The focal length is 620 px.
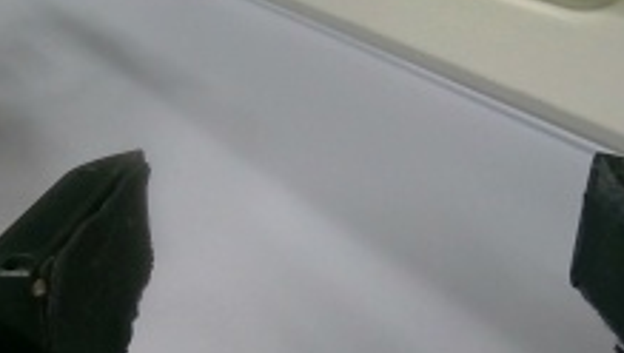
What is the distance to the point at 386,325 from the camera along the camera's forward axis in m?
0.21

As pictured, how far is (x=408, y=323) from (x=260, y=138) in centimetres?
11.5

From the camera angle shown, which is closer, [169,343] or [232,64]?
[169,343]

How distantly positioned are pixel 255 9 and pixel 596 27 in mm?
183

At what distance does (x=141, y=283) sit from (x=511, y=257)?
0.16 meters

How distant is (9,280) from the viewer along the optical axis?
2.58 inches

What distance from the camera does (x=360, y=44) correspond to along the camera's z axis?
1.022ft

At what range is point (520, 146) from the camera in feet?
0.81

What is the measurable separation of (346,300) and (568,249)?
0.257 ft

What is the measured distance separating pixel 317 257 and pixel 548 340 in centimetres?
8.4

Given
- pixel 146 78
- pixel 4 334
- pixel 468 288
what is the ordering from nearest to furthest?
pixel 4 334, pixel 468 288, pixel 146 78

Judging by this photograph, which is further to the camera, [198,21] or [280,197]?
[198,21]

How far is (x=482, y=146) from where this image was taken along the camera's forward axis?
252mm

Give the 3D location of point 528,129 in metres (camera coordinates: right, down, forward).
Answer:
(0.088, -0.019, 0.253)

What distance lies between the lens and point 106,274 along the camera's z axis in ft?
0.27

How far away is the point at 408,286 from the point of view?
8.56 inches

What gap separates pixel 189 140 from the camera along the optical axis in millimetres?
292

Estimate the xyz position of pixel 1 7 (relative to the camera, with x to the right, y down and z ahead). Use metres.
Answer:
(-0.219, -0.120, 0.428)

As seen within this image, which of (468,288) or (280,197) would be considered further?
(280,197)

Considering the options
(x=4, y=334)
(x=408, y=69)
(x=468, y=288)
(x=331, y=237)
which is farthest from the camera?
(x=408, y=69)

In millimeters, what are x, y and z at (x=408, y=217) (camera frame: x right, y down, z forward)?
(37, 16, 236)

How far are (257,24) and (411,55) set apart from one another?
0.10 metres

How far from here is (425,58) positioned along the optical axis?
0.28 m
